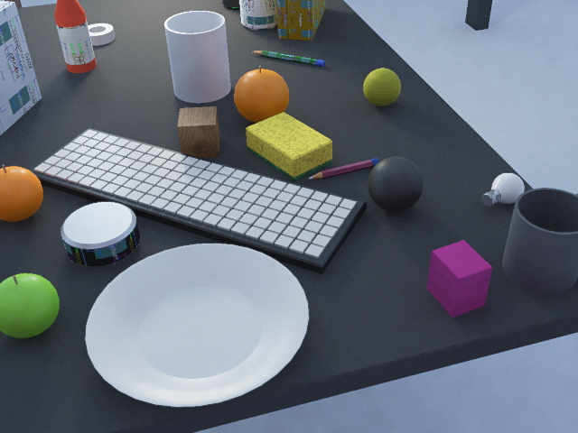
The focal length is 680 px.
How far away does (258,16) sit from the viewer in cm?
126.4

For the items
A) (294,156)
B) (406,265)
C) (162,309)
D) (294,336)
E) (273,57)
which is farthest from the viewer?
(273,57)

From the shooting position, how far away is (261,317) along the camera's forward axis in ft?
2.265

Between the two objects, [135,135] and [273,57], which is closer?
[135,135]

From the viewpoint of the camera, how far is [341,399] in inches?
54.61

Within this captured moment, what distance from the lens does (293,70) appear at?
1.146 m

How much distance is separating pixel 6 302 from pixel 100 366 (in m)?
0.115

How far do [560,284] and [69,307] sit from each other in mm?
516

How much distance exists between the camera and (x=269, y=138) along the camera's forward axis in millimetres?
904

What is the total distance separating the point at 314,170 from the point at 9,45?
1.620ft

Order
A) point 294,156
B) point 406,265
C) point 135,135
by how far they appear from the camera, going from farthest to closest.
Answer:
point 135,135
point 294,156
point 406,265

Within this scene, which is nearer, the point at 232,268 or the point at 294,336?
the point at 294,336

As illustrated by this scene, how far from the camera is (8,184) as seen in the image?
2.614 feet

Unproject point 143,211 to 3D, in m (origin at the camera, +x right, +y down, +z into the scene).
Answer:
(-0.178, -0.006, 0.826)

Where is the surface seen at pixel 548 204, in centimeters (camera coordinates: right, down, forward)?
(28.1, -1.3, 73.3)

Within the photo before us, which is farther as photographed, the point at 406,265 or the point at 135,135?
the point at 135,135

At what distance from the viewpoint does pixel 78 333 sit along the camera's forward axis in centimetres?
68.6

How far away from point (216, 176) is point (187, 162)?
0.053m

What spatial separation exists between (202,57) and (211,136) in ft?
0.548

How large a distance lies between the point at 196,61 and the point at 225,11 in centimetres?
39.2

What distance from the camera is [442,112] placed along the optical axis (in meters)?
1.021

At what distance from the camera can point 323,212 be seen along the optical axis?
2.647ft

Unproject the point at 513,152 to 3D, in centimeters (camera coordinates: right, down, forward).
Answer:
(69.7, -20.0, 210.0)
